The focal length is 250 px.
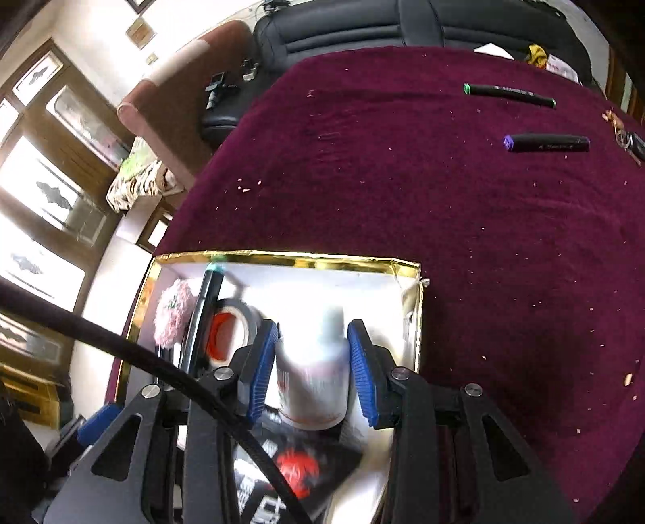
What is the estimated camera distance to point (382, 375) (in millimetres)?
77

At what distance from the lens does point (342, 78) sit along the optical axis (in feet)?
0.979

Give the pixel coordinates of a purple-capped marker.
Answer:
(546, 143)

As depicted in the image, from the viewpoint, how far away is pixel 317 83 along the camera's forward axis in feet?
1.034

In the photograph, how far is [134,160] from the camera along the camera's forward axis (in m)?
1.528

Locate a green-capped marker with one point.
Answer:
[508,95]

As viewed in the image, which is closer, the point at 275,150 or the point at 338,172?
the point at 338,172

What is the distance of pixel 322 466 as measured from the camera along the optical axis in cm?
9.1

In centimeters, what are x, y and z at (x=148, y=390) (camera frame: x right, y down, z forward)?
(-5.4, 4.2, 6.3)

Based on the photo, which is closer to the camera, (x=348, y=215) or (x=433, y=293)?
(x=433, y=293)

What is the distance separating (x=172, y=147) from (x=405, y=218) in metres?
1.177

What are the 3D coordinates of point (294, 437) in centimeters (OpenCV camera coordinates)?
(-0.8, 8.5, 10.2)

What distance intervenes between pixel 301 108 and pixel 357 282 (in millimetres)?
274

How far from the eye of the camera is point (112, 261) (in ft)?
6.196

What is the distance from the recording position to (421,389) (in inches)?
2.65

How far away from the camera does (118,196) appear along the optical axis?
63.57 inches

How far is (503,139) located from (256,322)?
0.279 m

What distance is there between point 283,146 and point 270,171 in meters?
0.042

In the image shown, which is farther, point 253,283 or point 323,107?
point 323,107

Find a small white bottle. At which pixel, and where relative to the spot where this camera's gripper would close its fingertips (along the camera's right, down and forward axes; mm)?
[313,383], offset (0, 13, -34)
